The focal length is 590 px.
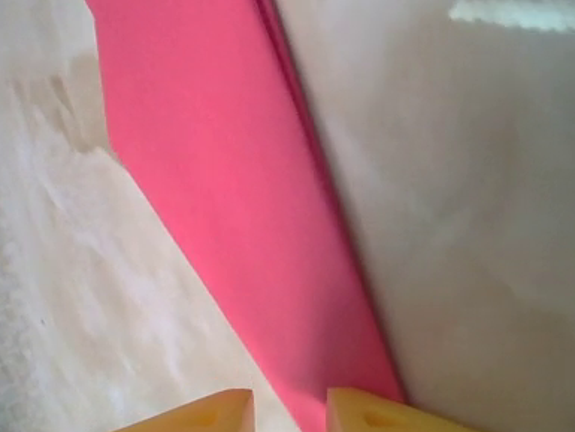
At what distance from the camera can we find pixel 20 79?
179mm

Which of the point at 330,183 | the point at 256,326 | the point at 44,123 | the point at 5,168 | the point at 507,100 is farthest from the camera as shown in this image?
the point at 5,168

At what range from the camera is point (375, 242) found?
81mm

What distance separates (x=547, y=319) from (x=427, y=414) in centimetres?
2.5

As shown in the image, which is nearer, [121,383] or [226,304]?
[226,304]

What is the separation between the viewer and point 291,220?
0.092 meters

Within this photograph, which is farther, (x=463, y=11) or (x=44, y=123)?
(x=44, y=123)

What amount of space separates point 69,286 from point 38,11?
89mm

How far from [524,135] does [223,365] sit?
8.6cm

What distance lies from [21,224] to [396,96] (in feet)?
0.621

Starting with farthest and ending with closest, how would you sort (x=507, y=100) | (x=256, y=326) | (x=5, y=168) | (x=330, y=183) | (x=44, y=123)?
1. (x=5, y=168)
2. (x=44, y=123)
3. (x=256, y=326)
4. (x=330, y=183)
5. (x=507, y=100)

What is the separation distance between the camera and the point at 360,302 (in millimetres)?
84

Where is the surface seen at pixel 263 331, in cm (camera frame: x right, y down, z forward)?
(-0.4, 2.0, 10.6)

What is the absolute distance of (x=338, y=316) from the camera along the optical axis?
89 mm

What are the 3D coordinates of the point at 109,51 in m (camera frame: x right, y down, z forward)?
(-0.038, -0.035, 0.124)

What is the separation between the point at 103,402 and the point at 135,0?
0.465 feet

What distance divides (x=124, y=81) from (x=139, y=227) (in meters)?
0.035

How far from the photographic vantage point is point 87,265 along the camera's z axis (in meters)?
0.175

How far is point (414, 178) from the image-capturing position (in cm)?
7.3

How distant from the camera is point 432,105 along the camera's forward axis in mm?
68

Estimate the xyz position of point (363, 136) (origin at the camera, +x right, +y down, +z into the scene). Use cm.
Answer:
(1.0, -1.0, 7.7)

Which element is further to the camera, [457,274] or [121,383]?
[121,383]

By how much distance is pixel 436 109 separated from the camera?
0.068m
